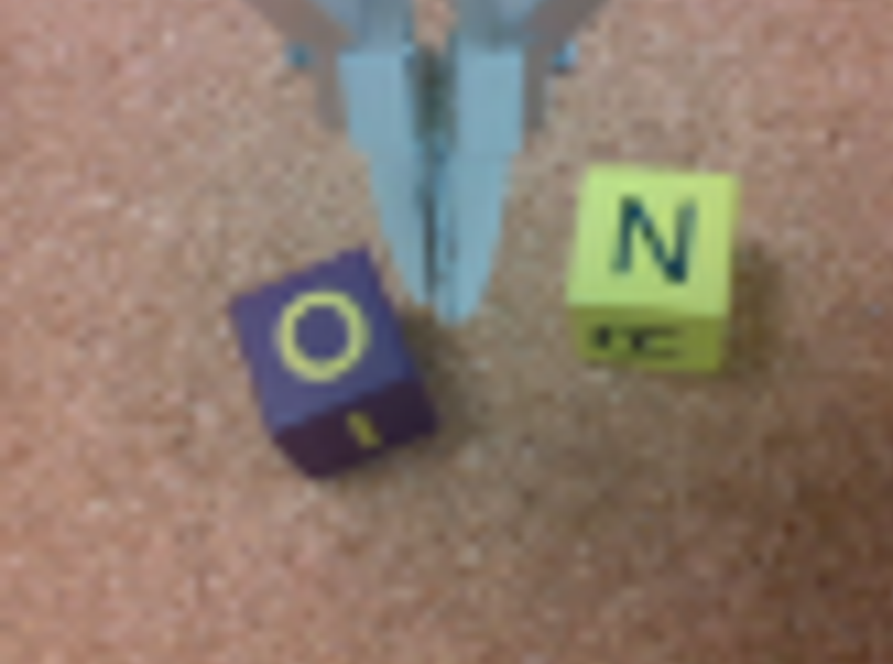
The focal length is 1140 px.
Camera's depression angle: 65°
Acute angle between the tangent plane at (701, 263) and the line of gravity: 88°
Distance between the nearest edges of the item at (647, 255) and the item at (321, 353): 4 centimeters
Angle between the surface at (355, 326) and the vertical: 90°
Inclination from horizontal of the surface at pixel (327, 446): 88°
